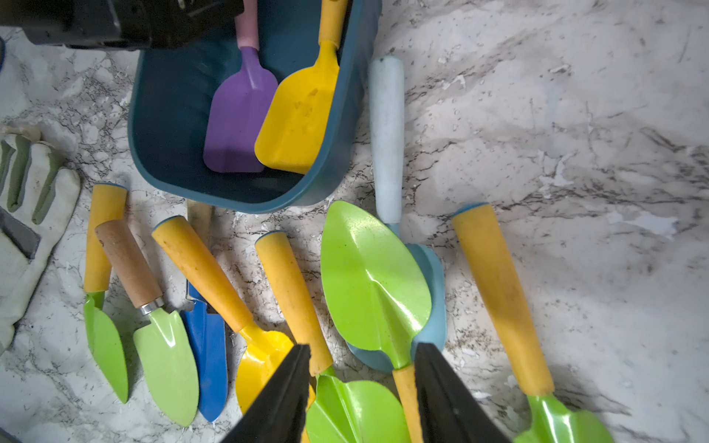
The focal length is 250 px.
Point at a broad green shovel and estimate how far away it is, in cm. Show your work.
Location: (377, 297)
Edge pixels: (347, 341), (427, 289)
Apparent size = √((427 - 347)² + (341 - 289)²) = 95 px
Actual size ≈ 6.7 cm
Distance = focal length · actual size / apparent size = 250 · 6.7 / 95 = 17.6 cm
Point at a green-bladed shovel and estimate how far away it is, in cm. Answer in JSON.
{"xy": [109, 194], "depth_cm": 25.1}
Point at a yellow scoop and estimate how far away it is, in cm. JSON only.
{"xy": [291, 134], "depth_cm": 19.7}
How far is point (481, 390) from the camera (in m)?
0.17
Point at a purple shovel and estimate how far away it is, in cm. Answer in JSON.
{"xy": [245, 94], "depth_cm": 22.3}
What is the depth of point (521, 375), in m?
0.14
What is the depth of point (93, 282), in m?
0.24
